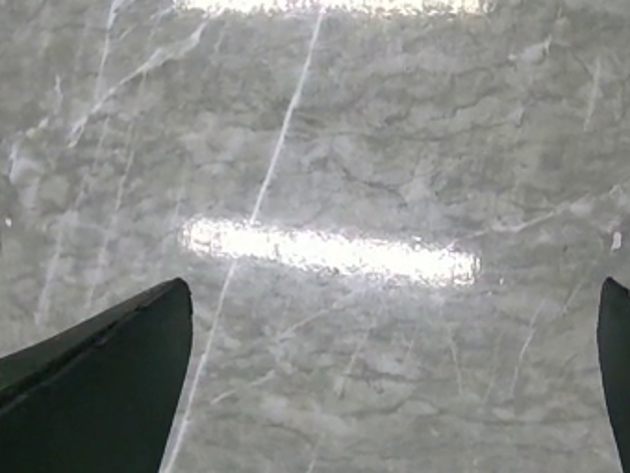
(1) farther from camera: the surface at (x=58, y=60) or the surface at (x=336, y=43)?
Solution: surface at (x=58, y=60)
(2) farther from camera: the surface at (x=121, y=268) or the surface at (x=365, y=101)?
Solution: surface at (x=121, y=268)
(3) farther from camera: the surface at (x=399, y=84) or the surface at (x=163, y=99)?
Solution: surface at (x=163, y=99)
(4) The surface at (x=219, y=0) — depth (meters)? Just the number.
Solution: 0.340
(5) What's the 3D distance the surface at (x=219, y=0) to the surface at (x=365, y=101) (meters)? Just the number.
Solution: 0.085
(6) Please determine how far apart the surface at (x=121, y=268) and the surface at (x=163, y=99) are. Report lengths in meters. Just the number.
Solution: 0.096
